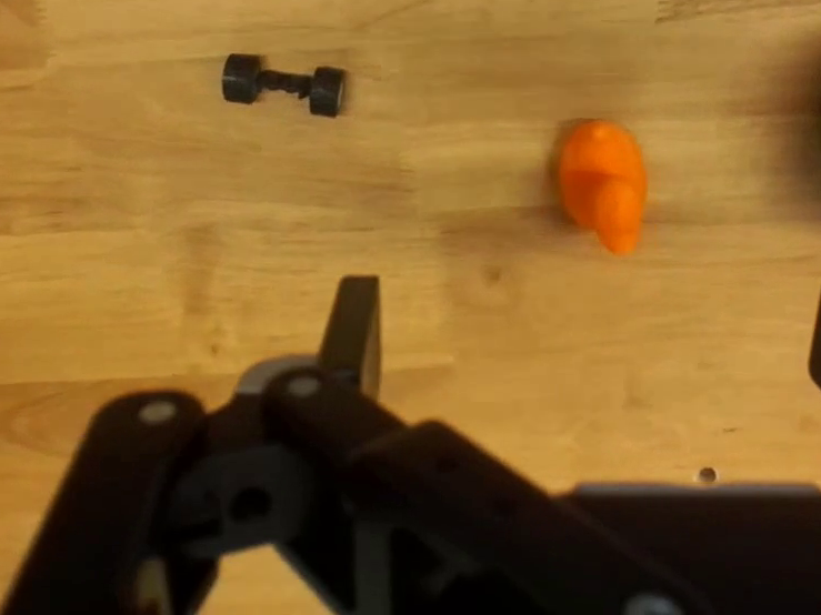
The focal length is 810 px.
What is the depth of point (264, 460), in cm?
11.1
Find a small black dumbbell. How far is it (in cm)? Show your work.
Position in the image: (286, 81)
Edge pixels: (221, 75), (344, 94)
Apparent size = √((344 − 221)² + (94 − 75)²) = 124 px
Physical size ≈ 5.3 cm
Distance = focal length × physical size ÷ apparent size = 810 × 5.3 ÷ 124 = 34.6 cm
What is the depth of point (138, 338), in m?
0.40
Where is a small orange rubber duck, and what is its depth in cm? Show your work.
Position in the image: (599, 177)
Edge pixels: (556, 187), (647, 187)
Apparent size = 647 − 556 = 91 px
Physical size ≈ 3.8 cm
Distance = focal length × physical size ÷ apparent size = 810 × 3.8 ÷ 91 = 33.8 cm
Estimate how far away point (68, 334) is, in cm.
40.5
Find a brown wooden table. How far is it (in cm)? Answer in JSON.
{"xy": [64, 305], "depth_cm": 40.1}
